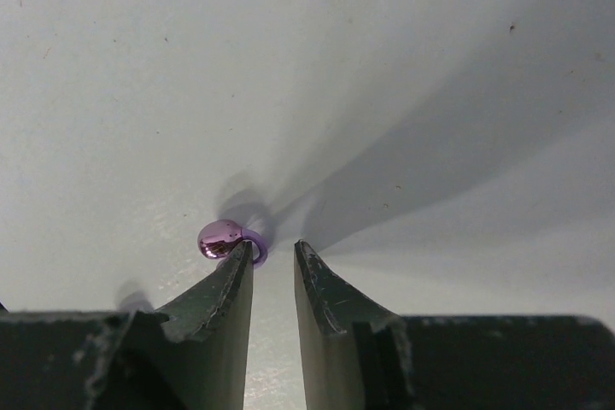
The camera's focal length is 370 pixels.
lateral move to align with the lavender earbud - 2cm left.
